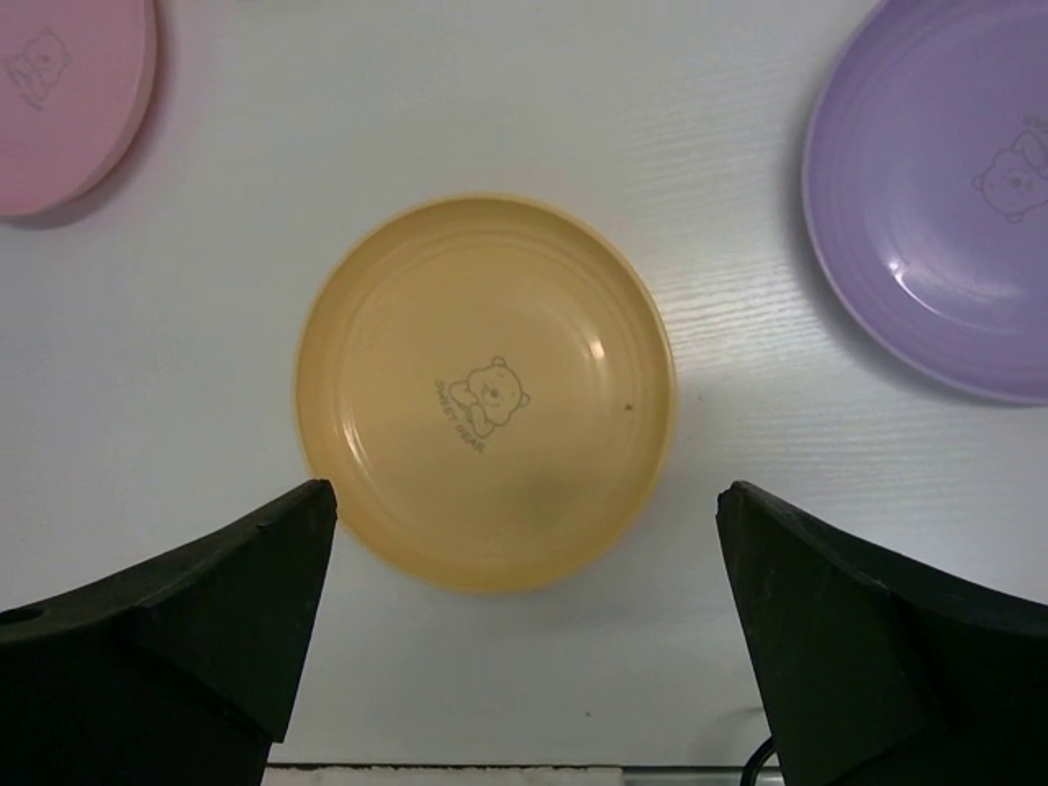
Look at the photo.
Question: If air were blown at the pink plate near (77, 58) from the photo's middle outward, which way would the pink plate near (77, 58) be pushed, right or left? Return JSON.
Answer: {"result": "left"}

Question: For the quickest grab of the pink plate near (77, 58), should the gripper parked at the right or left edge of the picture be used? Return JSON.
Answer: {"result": "left"}

